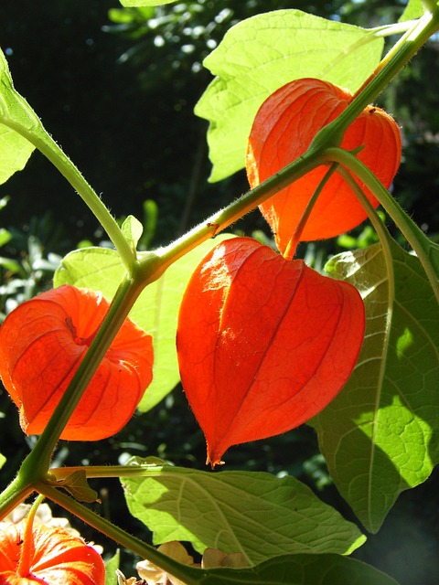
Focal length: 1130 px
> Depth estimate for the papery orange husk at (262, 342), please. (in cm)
26.9
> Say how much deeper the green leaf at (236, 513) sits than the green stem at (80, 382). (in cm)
6.4
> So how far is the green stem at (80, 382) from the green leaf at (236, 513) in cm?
8.5
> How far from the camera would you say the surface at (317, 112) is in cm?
32.3
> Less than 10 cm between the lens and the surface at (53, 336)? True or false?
false
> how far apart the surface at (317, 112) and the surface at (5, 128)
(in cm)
8.8
